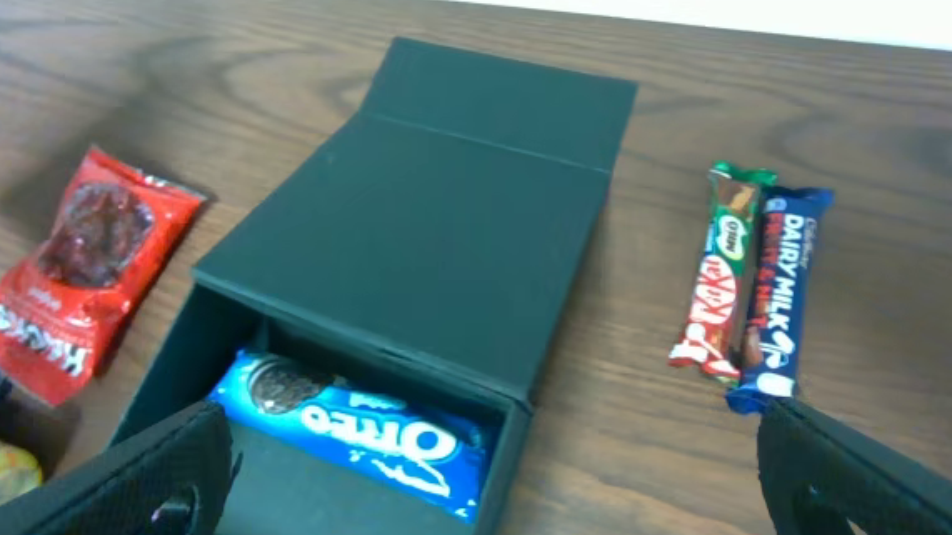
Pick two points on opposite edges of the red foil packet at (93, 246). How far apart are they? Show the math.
Physical size ≈ 16.6 cm
Endpoints: (10, 379), (141, 172)
Size in the image = √((141 - 10)² + (379 - 172)²) = 245 px
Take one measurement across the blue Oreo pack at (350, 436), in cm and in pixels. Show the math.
Physical size ≈ 4.2 cm
Endpoints: (339, 464), (369, 393)
Size in the image = √((369 - 339)² + (464 - 393)²) = 77 px
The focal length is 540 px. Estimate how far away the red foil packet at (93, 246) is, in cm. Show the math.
Distance = focal length · physical size / size in the image = 540 · 16.6 / 245 = 36.6 cm
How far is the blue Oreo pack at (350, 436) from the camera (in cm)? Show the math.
Distance = focal length · physical size / size in the image = 540 · 4.2 / 77 = 29.5 cm
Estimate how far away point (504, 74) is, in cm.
41.6
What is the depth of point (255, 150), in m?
0.427
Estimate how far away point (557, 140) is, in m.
0.389
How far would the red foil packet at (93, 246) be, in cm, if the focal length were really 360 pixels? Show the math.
Distance = focal length · physical size / size in the image = 360 · 16.6 / 245 = 24.4 cm
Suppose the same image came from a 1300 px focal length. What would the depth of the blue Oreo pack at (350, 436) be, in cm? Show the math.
Distance = focal length · physical size / size in the image = 1300 · 4.2 / 77 = 70.9 cm
